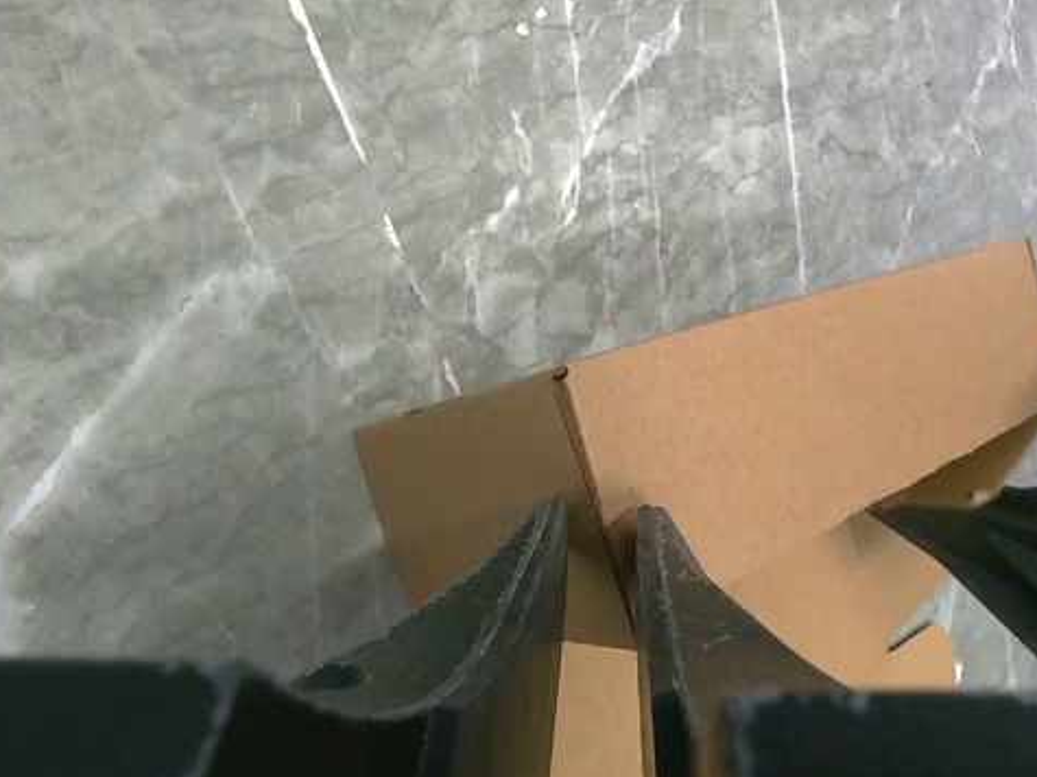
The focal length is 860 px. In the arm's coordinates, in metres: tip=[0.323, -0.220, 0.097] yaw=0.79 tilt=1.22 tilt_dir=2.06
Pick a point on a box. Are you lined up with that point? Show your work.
Box: pixel (813, 407)
Going straight down, the gripper lands at: (600, 523)
Error right in the image ≈ 0.050 m
Error up in the image ≈ 0.028 m
Image right, in the arm's axes = (cos(yaw), sin(yaw)) = (cos(0.79), sin(0.79)) = (0.704, 0.710)
Image up, in the arm's axes = (-sin(yaw), cos(yaw)) = (-0.710, 0.704)
Move = error right × image right + error up × image up = 0.050 × (0.704, 0.710) + 0.028 × (-0.710, 0.704) = (0.015, 0.055) m
Target = tip + move = (0.323, -0.220) + (0.015, 0.055) = (0.338, -0.165) m
Distance to move = √(0.015² + 0.055²) = 0.057 m
Lined up (within 0.02 m)? 0.057 ≥ 0.02, so no
